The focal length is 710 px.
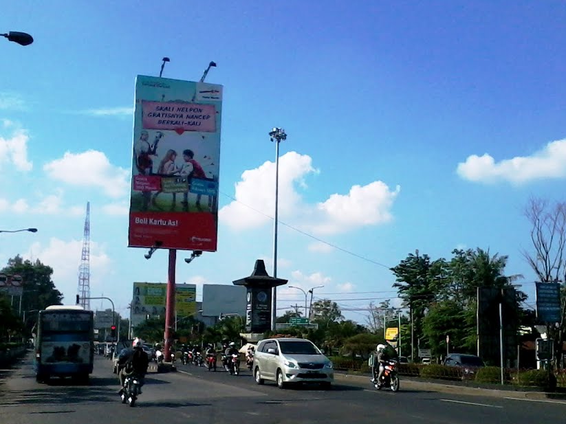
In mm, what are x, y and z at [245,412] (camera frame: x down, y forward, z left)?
(4680, 16465, 882)

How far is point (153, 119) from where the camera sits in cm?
4801

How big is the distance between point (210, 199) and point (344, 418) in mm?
35076

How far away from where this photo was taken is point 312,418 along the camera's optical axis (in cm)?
1512

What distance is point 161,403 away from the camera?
756 inches

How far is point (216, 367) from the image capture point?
4490 centimetres

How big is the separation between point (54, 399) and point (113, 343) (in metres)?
45.8

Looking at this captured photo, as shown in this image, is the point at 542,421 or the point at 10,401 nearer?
the point at 542,421

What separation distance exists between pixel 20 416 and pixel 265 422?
575 cm

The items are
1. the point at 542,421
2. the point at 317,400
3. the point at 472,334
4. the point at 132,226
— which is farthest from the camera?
the point at 472,334

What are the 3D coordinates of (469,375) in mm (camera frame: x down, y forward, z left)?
(7093, 30602, -8076)

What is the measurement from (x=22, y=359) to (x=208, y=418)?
6120 centimetres

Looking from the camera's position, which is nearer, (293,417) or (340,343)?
(293,417)

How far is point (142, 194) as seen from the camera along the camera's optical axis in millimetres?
47540

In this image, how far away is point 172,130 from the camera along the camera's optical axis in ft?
159

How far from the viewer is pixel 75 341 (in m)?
30.7

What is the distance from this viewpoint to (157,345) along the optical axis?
192ft

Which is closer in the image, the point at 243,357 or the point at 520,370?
the point at 520,370

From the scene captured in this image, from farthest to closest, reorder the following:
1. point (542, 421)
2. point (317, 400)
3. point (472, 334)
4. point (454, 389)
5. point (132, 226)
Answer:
point (472, 334)
point (132, 226)
point (454, 389)
point (317, 400)
point (542, 421)

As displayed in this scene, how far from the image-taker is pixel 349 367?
123 ft

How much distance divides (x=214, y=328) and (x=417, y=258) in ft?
79.6

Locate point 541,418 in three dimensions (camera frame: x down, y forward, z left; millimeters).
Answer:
(4395, 15021, -5509)

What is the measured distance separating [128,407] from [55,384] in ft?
43.2
